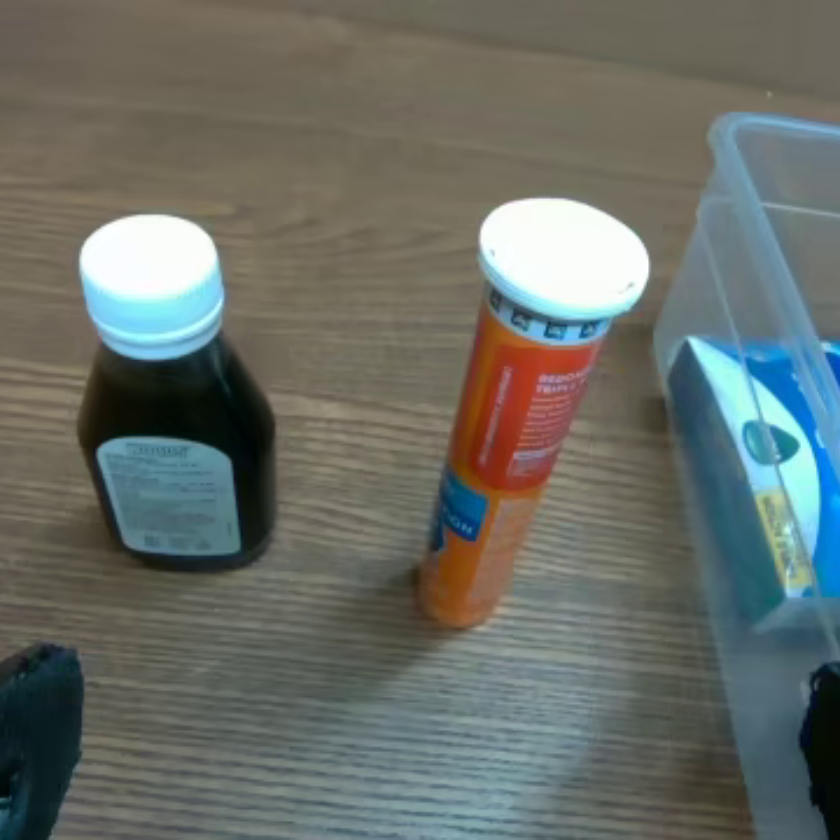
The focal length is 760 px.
With respect to the fingers, the white cap located at [150, 264] is located on the left.
Along the gripper's own axes, the container located at [565, 264] is offset from the fingertips by 2.4 cm right, 3.6 cm up and 7.1 cm forward.
In this image, the brown bottle located at [176, 416] sits on the gripper's left.
